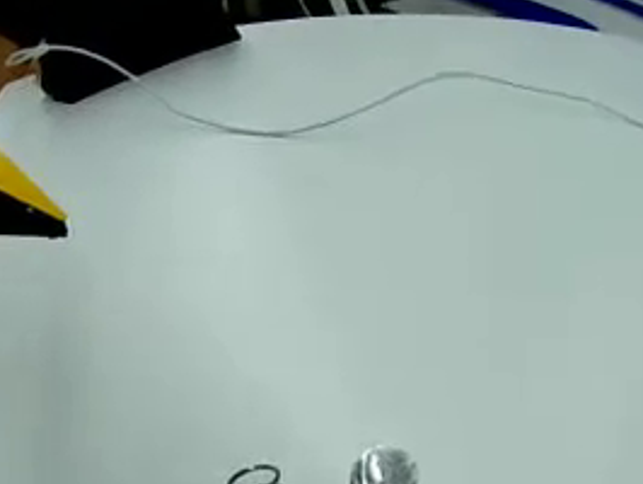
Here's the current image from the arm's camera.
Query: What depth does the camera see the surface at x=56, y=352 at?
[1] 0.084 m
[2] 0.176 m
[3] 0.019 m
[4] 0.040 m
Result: [2] 0.176 m
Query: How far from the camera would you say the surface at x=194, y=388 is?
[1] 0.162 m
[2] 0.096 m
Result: [1] 0.162 m
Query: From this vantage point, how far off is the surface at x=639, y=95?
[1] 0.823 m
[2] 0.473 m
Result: [2] 0.473 m
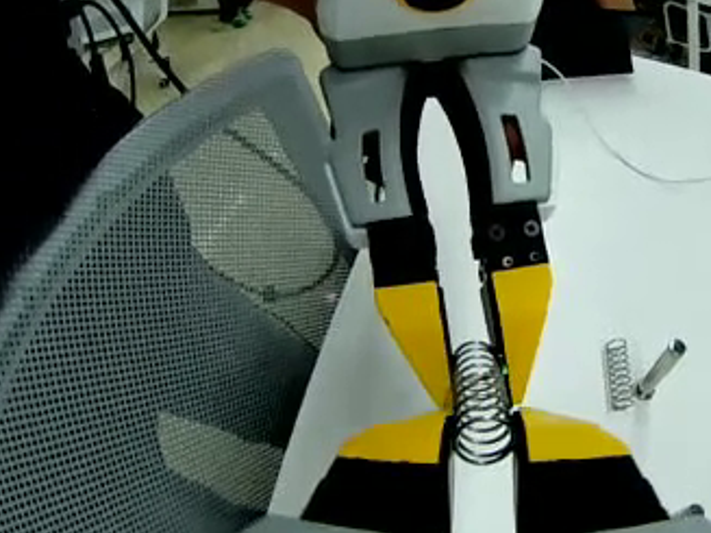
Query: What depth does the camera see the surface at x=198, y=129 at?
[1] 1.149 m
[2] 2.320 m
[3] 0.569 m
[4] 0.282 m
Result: [4] 0.282 m
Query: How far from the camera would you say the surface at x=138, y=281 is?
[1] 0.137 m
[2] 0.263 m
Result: [2] 0.263 m
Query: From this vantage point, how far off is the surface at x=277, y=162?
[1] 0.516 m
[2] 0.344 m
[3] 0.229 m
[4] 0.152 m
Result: [2] 0.344 m
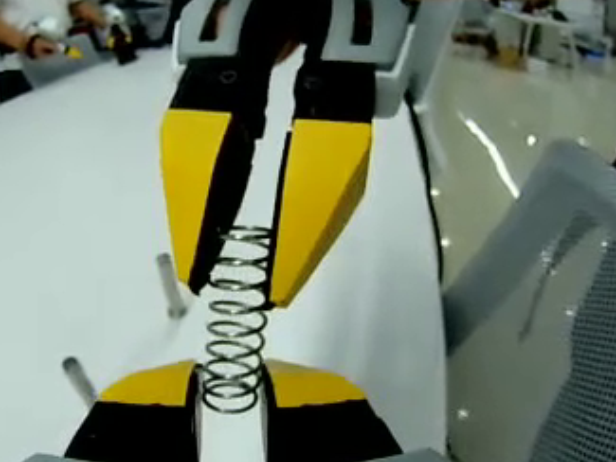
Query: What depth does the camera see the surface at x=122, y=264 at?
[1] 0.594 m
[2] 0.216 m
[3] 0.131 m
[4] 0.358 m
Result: [4] 0.358 m
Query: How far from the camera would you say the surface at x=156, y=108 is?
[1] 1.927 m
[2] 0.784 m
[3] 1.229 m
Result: [2] 0.784 m
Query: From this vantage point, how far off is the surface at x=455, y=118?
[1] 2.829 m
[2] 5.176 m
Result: [1] 2.829 m
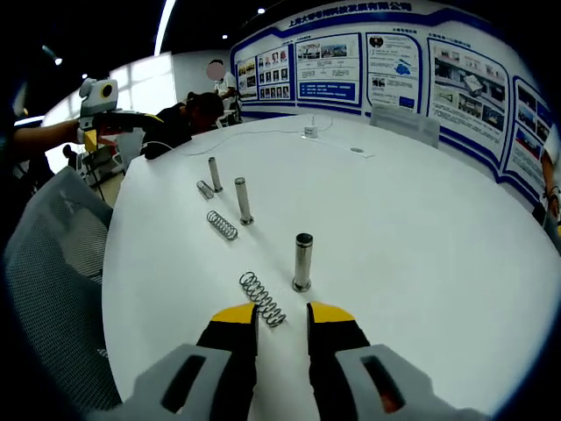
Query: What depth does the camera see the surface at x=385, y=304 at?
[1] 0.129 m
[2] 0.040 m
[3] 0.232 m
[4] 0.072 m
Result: [1] 0.129 m
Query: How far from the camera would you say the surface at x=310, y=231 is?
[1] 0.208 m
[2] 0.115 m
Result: [1] 0.208 m
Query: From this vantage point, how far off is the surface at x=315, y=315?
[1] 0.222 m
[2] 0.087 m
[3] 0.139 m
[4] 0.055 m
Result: [2] 0.087 m
